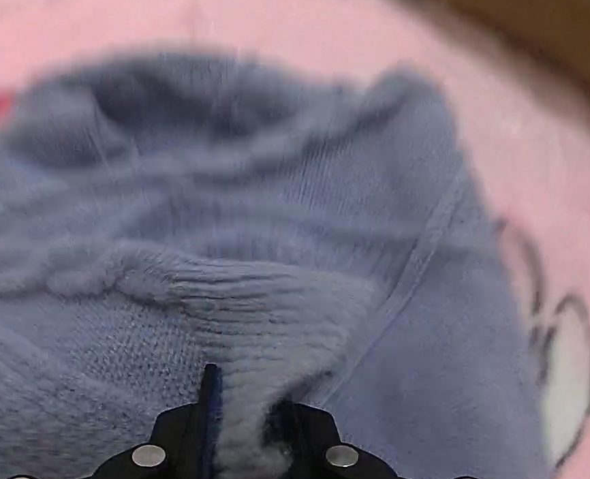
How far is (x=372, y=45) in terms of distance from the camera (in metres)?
0.251

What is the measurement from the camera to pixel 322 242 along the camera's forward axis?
146 millimetres

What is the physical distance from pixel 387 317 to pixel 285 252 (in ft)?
0.130

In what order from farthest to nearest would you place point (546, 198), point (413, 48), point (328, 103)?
point (413, 48)
point (546, 198)
point (328, 103)

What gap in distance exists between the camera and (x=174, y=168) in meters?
0.155

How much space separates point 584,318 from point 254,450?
172 millimetres

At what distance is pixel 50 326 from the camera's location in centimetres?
10.5

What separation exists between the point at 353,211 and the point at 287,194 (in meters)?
0.025

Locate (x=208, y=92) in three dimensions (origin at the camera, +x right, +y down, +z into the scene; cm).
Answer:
(-3.5, -6.4, 17.1)

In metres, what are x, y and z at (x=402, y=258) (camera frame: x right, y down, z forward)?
(0.038, 0.006, 0.144)

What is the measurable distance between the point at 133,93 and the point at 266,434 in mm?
142

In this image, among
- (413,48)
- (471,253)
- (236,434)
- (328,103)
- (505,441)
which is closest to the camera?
(236,434)

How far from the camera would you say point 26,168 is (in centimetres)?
13.5

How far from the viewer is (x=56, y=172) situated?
0.455 ft

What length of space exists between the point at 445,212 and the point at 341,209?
1.56 inches

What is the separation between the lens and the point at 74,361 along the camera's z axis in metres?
0.102

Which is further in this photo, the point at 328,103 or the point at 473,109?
the point at 473,109

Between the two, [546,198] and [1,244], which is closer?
[1,244]

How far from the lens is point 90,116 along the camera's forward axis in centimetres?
14.7

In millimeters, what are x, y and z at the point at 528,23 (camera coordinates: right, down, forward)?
(165, -151, 231)

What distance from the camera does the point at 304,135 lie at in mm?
166

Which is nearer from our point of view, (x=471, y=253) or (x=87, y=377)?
(x=87, y=377)

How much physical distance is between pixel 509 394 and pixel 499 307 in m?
0.032
